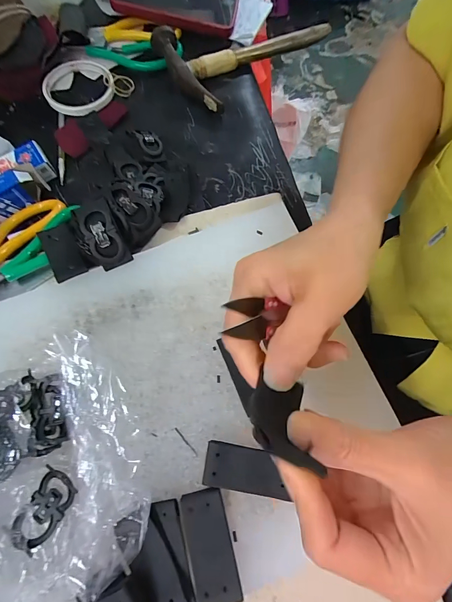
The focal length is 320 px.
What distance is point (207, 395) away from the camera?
23.7 cm

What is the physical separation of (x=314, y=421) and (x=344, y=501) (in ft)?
0.171

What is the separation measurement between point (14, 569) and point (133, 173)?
1.112ft

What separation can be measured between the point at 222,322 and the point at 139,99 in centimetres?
33.0

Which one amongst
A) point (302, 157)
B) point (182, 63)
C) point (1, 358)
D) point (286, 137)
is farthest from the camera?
point (302, 157)

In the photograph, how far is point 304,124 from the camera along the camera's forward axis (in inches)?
35.52

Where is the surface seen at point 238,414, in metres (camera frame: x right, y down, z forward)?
(0.009, 0.083, 0.232)

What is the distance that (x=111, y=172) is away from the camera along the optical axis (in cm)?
33.5

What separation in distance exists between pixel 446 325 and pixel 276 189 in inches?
8.31

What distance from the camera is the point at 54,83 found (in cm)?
41.5

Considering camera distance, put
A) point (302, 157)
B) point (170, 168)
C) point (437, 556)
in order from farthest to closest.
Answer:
1. point (302, 157)
2. point (170, 168)
3. point (437, 556)

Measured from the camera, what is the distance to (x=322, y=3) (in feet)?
5.785

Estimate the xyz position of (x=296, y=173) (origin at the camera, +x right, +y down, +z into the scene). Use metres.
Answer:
(0.283, -0.516, 1.284)

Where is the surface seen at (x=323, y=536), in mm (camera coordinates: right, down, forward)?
(39, 95, 128)

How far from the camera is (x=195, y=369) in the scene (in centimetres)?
24.4

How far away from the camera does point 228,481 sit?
8.19 inches

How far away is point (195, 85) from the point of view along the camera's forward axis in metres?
0.385

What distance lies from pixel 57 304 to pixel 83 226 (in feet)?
0.228

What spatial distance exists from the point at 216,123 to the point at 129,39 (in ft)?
0.648

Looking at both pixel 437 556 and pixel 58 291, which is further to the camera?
pixel 58 291

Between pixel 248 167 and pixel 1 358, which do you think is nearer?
pixel 1 358

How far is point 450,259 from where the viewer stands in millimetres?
236

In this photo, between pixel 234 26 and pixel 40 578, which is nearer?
pixel 40 578
